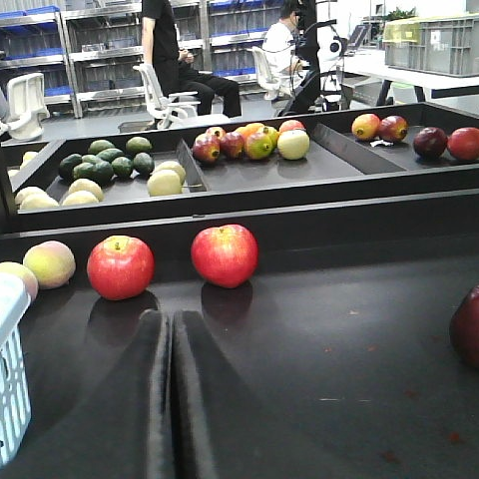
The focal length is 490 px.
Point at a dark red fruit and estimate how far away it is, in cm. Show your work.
Pixel: (473, 327)
Opposite edges: (470, 291), (470, 365)
Apparent size = 365 − 291 = 74 px
Physical size ≈ 7.3 cm
Depth = focal length × physical size / apparent size = 490 × 7.3 / 74 = 48.3 cm
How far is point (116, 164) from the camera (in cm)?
131.4
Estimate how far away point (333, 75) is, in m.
2.188
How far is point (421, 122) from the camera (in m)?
1.511
